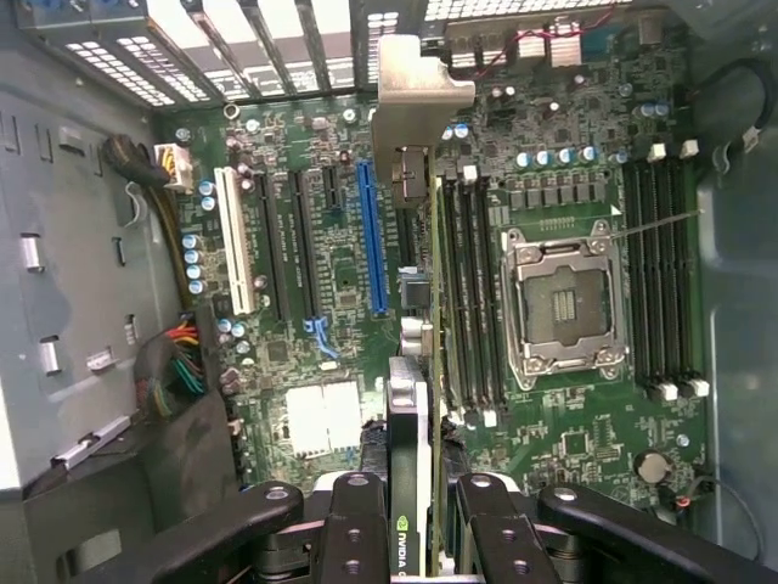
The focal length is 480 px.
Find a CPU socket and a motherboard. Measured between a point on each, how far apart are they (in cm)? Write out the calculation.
CPU socket: pixel (563, 303), depth ~ 30.7 cm
Motherboard: pixel (571, 335), depth ~ 30.9 cm
Difference across the image ~ 2.1 cm
Depth difference = 30.9 - 30.7 = 0.2 cm
Total distance = sqrt(difference across the image**2 + depth difference**2) = sqrt(2.1**2 + 0.2**2) = 2.1 cm
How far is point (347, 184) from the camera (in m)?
0.298
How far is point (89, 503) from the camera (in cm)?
17.2
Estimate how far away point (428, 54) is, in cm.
27.7
